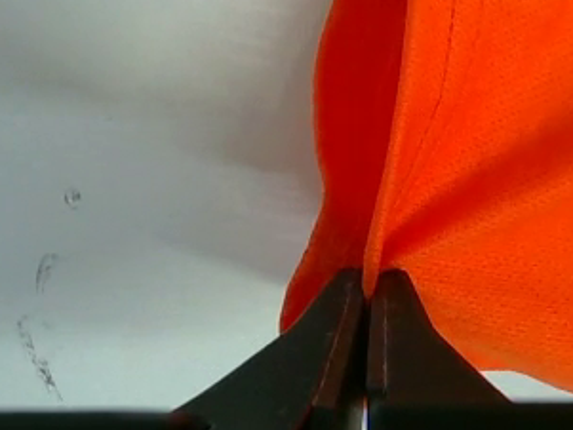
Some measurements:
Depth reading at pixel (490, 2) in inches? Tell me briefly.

Around 6.1 inches.

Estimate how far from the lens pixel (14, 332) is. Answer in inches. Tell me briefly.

7.9 inches, roughly.

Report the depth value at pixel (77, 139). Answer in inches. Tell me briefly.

Roughly 7.0 inches.

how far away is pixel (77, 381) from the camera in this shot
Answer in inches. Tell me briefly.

Approximately 8.3 inches.

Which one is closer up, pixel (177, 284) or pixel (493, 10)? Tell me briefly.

Pixel (493, 10) is closer.

